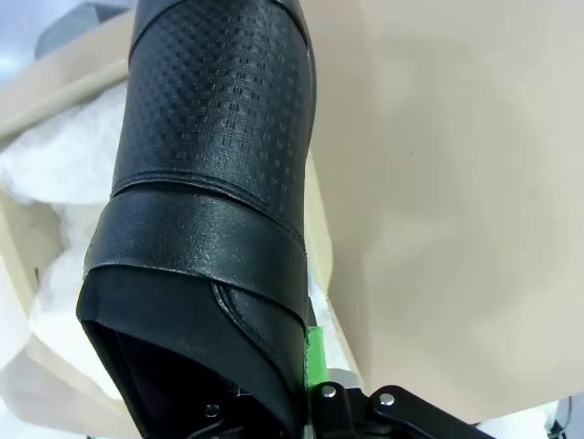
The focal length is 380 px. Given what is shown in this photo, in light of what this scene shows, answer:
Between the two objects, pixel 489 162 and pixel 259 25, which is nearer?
pixel 259 25

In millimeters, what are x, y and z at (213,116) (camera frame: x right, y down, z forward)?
(-22, -28, 100)

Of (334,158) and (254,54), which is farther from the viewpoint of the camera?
(334,158)

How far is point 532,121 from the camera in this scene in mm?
325

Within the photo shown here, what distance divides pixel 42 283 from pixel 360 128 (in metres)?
0.375

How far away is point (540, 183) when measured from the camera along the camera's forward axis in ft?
1.118

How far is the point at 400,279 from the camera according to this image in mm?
392

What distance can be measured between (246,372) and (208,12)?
105 mm

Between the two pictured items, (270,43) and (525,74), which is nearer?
(270,43)

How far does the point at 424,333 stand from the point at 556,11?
38.7 cm

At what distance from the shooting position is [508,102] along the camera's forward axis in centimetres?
32.5

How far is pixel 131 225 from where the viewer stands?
9.2 cm

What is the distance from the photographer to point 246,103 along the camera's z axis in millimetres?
104

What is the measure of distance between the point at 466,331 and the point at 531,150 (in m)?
0.215

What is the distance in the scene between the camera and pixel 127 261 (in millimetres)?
88

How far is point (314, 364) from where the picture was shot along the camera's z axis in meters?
0.114

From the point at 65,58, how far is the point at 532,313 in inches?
24.97

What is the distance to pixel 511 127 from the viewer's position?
33.1cm

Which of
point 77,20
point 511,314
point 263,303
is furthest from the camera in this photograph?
point 77,20

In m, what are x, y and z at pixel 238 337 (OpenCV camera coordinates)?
(-0.013, 0.028, 0.087)

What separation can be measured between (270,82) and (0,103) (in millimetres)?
518

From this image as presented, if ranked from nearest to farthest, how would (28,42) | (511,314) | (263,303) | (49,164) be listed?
(263,303)
(49,164)
(511,314)
(28,42)

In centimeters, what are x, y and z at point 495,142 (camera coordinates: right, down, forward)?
(20.0, -7.7, 33.8)
